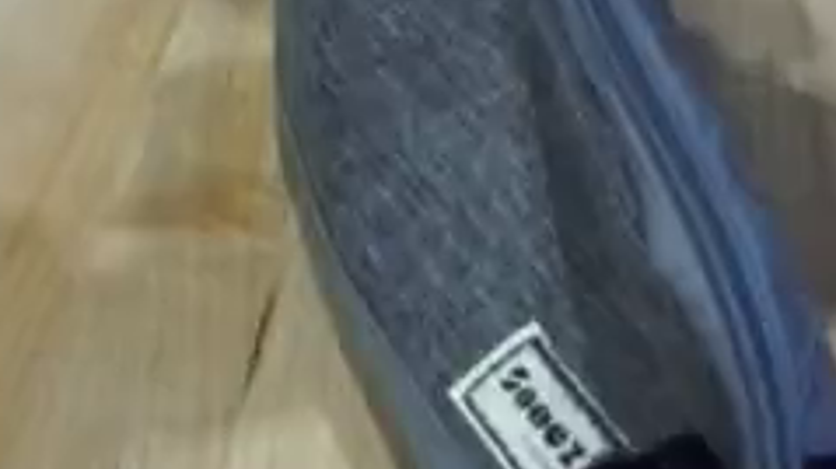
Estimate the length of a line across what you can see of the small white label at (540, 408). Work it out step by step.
Physical size ≈ 2.0 cm
Edges: (487, 449), (577, 382)
Size in the image = √((577 − 487)² + (449 − 382)²) = 112 px
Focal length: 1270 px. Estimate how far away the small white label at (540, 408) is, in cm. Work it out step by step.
Depth = focal length × physical size ÷ size in the image = 1270 × 2.0 ÷ 112 = 22.7 cm
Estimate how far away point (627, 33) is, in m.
0.219
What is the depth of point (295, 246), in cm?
30.8
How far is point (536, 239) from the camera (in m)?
0.230
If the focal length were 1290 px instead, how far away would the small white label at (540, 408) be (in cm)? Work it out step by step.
Depth = focal length × physical size ÷ size in the image = 1290 × 2.0 ÷ 112 = 23.0 cm
